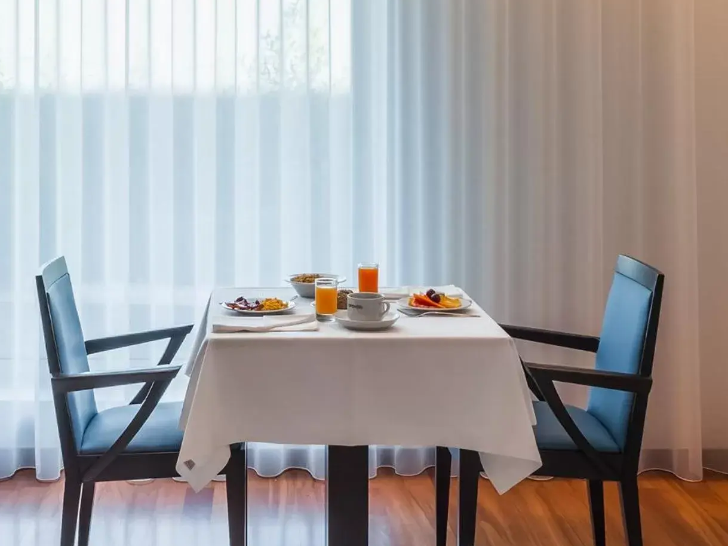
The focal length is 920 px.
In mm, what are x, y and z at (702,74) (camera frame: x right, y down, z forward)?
(1244, -730, 3415)

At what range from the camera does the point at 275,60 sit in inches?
130

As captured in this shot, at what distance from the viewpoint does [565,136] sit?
133 inches

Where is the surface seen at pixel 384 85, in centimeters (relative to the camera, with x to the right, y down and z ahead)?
(7, -69, 336)

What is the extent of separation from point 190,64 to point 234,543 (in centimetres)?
181

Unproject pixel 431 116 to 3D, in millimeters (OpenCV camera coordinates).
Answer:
(246, -570, 3359)

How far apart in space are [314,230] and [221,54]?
0.72 m

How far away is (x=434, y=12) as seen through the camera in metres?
3.32

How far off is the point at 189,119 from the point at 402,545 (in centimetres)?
164

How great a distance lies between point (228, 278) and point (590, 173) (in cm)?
137

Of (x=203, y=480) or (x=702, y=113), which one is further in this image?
(x=702, y=113)

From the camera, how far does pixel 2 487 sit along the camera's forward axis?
327 centimetres

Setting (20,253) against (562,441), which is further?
(20,253)

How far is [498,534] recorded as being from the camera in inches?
115

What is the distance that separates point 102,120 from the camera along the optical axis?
3296mm

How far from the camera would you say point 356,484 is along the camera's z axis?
232cm

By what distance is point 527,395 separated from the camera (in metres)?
2.14

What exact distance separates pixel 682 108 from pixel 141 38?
1.97 m

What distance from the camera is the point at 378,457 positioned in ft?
11.4

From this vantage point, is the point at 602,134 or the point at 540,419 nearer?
the point at 540,419

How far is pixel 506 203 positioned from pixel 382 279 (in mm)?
528
